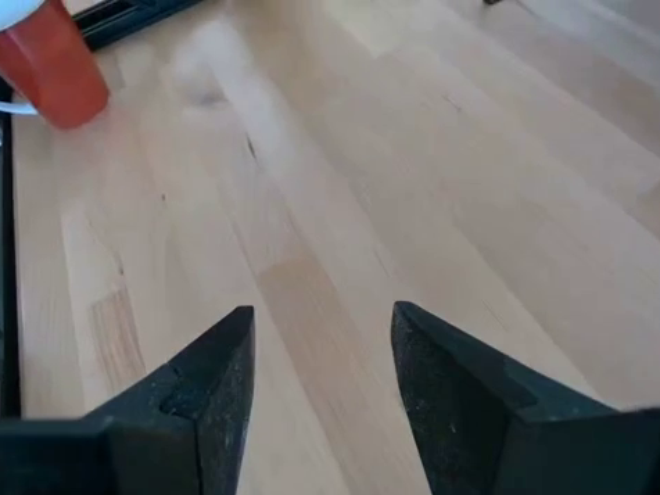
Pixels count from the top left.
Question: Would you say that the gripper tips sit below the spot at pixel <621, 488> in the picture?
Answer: No.

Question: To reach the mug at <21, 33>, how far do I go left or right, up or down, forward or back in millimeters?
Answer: To get to the mug at <21, 33>: 247 mm left, 99 mm up and 351 mm forward.

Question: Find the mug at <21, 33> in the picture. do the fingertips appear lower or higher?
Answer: In the picture, the fingertips appear lower than the mug at <21, 33>.

